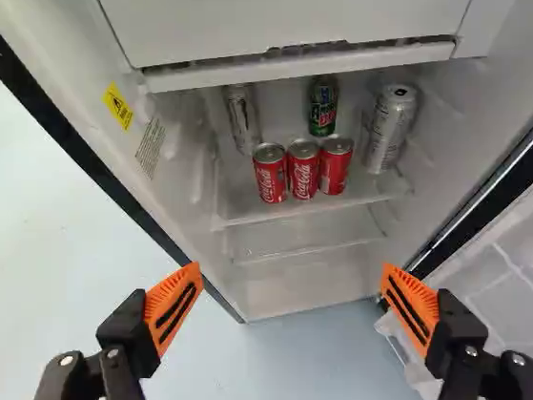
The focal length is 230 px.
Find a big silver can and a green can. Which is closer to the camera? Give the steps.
Big silver can: pixel (392, 126), depth ≈ 39.0 cm
Green can: pixel (323, 105), depth ≈ 49.3 cm
Comparison: 39.0 < 49.3
Closer to the camera: big silver can
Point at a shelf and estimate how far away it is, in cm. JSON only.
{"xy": [263, 213], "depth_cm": 43.0}
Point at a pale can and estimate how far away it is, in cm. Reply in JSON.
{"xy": [242, 118], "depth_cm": 45.5}
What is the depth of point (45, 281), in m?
0.77
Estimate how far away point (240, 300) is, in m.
0.60
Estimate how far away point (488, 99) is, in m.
0.27
